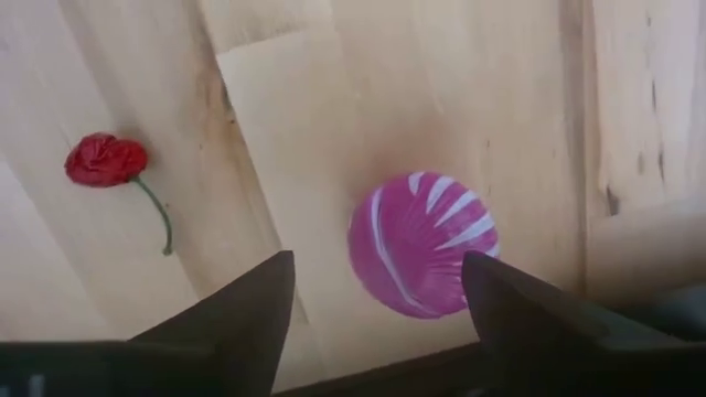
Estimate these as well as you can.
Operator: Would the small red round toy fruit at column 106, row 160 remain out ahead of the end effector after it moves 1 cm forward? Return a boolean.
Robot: true
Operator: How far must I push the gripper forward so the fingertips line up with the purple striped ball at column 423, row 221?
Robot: 1.5 cm
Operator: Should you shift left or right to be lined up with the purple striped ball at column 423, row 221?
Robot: right
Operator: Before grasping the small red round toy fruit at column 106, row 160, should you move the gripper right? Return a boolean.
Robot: false
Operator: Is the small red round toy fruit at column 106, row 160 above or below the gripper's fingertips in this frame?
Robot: above
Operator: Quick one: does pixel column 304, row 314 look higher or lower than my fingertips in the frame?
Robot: lower
